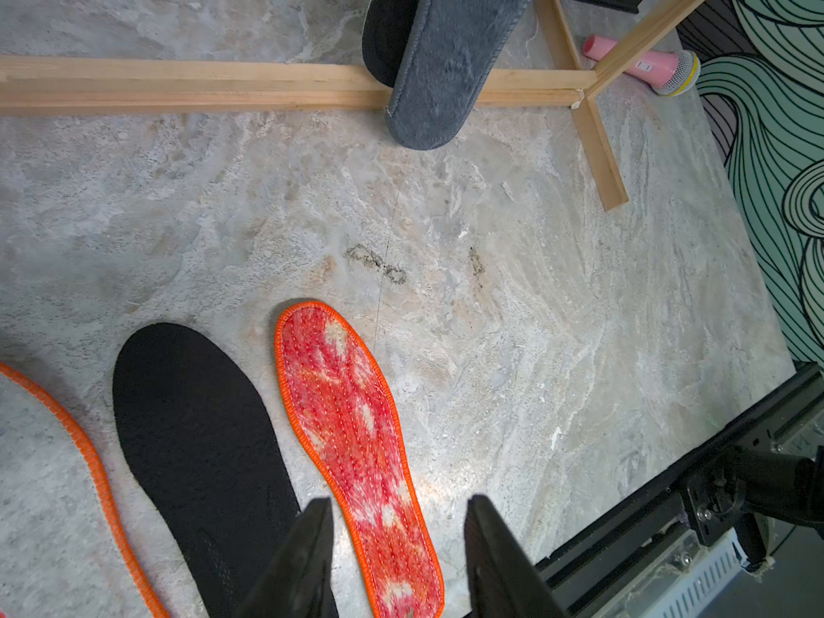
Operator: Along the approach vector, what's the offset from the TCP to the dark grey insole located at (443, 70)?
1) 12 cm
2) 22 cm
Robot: 2)
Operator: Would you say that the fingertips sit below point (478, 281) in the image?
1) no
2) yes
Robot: 2)
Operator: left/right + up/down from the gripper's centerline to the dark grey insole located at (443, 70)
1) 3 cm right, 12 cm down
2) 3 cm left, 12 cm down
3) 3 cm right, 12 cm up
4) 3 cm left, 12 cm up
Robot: 3)
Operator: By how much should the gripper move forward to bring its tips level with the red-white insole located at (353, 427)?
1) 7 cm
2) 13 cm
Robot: 2)
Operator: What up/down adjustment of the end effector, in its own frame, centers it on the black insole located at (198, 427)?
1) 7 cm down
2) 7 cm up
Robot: 1)
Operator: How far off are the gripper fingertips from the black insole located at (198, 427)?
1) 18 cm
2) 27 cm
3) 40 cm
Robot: 1)
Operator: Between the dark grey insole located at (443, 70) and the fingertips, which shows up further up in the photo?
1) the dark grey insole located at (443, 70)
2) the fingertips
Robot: 1)
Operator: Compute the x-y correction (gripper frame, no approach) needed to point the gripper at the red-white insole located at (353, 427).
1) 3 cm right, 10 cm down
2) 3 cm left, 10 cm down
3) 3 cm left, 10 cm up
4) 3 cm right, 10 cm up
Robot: 2)
